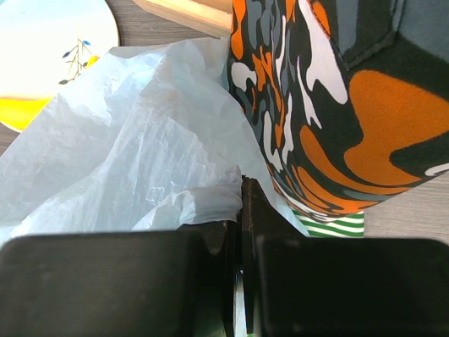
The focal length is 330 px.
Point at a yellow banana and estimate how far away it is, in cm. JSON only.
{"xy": [10, 108], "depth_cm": 39.8}
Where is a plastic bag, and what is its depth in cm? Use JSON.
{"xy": [129, 146], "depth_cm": 17.8}
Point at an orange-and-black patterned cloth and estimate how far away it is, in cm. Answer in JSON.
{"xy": [357, 69], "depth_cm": 7.4}
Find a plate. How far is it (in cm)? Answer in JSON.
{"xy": [45, 19], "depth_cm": 42.1}
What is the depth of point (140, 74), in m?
0.235
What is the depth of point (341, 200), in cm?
15.9
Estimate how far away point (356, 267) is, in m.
0.033
